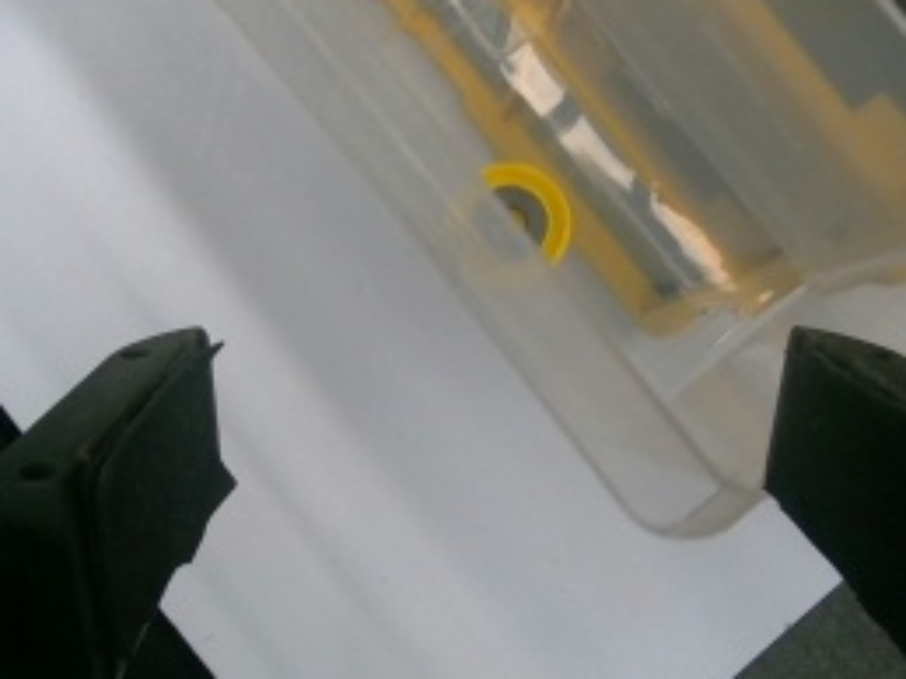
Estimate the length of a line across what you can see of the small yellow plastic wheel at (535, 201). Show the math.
Physical size ≈ 4.9 cm
Edge pixels: (505, 165), (568, 241)
Apparent size = sqrt((568 - 505)^2 + (241 - 165)^2) = 99 px
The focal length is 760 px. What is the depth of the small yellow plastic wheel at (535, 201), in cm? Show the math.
Distance = focal length * physical size / apparent size = 760 * 4.9 / 99 = 37.6 cm
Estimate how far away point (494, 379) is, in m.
0.403
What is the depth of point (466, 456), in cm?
40.0
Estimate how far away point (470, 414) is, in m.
0.401
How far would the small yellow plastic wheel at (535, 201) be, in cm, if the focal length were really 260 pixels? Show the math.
Distance = focal length * physical size / apparent size = 260 * 4.9 / 99 = 12.9 cm
